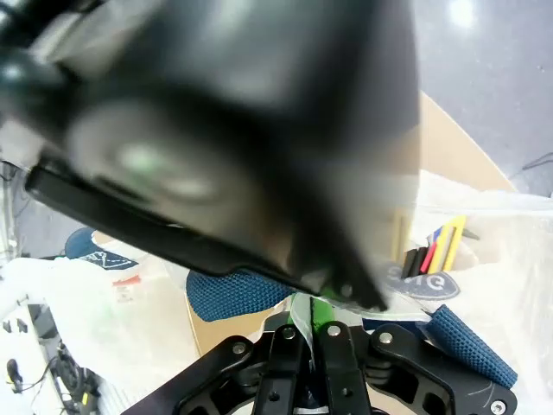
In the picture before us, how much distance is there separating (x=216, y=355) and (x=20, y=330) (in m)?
1.189

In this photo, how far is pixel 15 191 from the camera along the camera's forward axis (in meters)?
2.767

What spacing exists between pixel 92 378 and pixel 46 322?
0.797 feet

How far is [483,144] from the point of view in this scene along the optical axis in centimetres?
111.7

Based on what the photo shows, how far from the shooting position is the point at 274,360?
8.8 centimetres

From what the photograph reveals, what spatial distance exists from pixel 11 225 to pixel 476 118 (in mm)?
4223

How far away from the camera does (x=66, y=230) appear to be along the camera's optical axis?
2110 mm

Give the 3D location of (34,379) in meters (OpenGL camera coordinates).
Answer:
(-0.817, -0.557, -0.716)

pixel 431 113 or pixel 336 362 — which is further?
pixel 431 113

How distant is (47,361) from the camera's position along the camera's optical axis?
747 millimetres

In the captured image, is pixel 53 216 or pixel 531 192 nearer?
pixel 531 192

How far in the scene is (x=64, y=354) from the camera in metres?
0.750

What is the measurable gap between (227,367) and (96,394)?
897 mm

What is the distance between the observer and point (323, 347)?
0.091 m

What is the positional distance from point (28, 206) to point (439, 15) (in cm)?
380.8

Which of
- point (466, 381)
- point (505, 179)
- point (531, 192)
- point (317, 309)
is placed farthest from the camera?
point (531, 192)

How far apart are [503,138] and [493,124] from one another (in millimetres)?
75

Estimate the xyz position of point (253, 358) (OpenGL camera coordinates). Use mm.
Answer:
(-8, -46, -93)

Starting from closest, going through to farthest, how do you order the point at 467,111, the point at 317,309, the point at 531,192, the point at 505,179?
1. the point at 317,309
2. the point at 505,179
3. the point at 531,192
4. the point at 467,111

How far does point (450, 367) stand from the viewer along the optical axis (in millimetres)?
76

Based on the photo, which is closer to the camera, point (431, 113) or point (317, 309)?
point (317, 309)

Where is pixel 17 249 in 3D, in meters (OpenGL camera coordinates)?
(-2.767, -0.379, -2.504)

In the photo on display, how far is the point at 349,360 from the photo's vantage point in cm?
8.3
